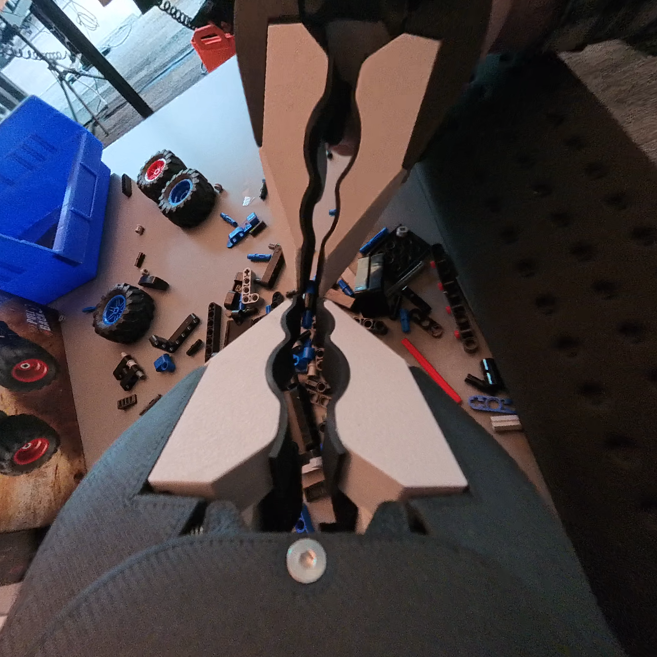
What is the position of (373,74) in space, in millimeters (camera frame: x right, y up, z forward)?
(16, 92, 121)

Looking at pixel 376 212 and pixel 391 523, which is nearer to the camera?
pixel 391 523

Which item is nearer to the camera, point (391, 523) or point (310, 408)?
point (391, 523)

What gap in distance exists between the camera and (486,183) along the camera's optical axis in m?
0.195

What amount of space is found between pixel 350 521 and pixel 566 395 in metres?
0.123

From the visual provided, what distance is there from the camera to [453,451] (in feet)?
0.233

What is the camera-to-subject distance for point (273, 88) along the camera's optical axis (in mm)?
127

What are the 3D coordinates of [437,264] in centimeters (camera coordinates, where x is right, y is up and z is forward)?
(6.5, 3.8, 20.3)

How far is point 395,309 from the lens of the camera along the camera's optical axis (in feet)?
0.677

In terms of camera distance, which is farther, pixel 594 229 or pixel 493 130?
pixel 493 130

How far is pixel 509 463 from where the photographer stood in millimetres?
69

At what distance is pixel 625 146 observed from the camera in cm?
17.7

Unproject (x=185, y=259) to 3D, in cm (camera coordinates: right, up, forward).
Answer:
(-14.3, 6.6, 31.1)

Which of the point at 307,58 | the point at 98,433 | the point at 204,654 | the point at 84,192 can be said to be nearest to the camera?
the point at 204,654

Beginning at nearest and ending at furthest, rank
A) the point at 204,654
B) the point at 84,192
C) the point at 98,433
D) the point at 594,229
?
the point at 204,654
the point at 594,229
the point at 98,433
the point at 84,192

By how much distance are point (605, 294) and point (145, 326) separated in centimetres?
32.8

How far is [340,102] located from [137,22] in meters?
4.099

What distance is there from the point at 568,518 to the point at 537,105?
22.1 centimetres

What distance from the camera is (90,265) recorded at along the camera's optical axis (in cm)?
35.5

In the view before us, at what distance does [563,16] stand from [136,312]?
35.4cm

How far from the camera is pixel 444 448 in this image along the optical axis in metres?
0.072

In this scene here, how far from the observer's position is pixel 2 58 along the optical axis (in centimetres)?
341.2

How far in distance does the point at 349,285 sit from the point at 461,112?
0.439 feet
